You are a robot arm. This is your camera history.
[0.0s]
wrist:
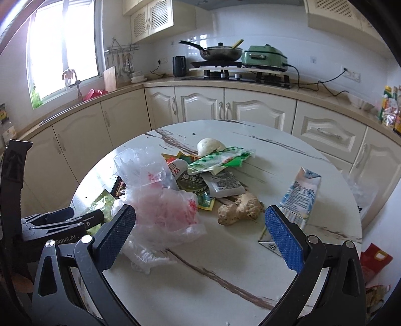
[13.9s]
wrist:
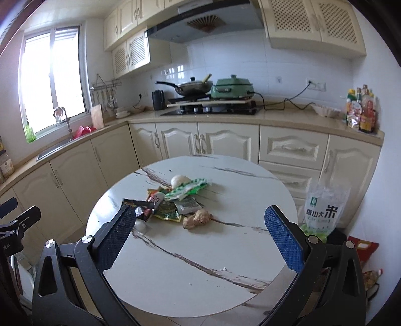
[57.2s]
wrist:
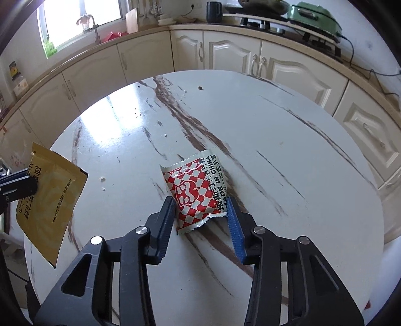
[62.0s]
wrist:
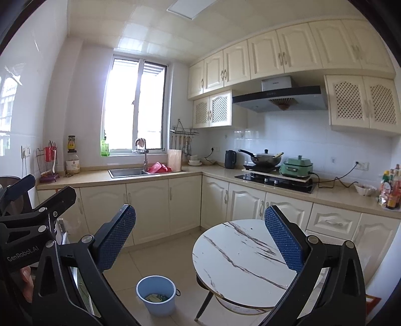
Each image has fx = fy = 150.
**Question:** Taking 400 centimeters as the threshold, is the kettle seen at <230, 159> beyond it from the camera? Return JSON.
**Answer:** {"answer": false}

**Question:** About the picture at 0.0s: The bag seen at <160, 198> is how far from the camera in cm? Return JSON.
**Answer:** {"answer_cm": 15.8}

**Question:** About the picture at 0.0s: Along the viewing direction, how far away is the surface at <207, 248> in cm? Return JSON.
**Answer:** {"answer_cm": 16.4}

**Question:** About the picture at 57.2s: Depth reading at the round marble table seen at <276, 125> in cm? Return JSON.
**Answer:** {"answer_cm": 19.5}

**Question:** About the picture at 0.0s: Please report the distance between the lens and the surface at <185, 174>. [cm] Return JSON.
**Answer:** {"answer_cm": 25.6}

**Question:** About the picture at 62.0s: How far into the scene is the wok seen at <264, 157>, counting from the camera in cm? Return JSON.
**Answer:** {"answer_cm": 136.1}

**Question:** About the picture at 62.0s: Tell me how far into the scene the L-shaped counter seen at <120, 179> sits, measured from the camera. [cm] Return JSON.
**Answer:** {"answer_cm": 122.8}

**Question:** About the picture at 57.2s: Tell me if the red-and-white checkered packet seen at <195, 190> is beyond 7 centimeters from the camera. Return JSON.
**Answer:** {"answer": true}

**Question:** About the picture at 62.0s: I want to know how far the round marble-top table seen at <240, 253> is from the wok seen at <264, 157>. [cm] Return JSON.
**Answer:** {"answer_cm": 103.5}

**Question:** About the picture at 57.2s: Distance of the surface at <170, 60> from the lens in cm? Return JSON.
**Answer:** {"answer_cm": 111.6}

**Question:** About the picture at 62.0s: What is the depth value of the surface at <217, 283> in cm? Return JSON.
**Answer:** {"answer_cm": 36.4}

